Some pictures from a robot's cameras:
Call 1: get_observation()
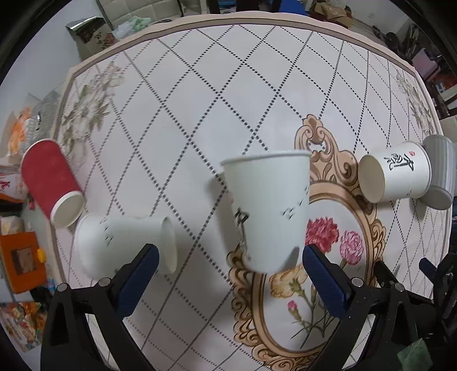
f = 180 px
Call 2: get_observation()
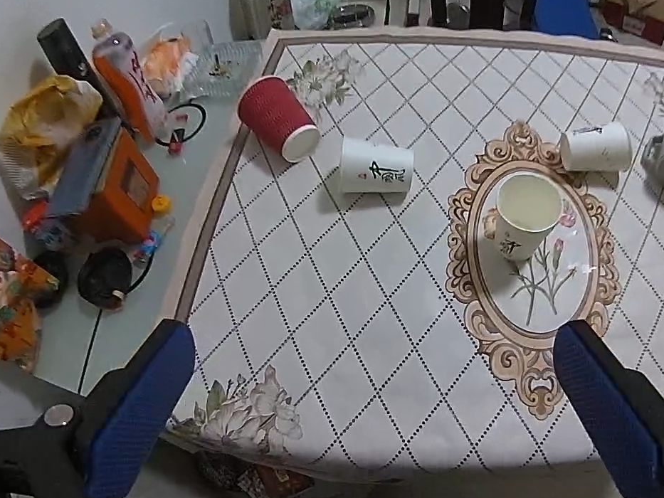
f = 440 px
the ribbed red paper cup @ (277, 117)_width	77 mm
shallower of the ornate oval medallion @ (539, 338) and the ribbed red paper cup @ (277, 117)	the ornate oval medallion
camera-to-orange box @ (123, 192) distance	508 mm
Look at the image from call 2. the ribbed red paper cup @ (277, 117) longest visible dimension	131 mm
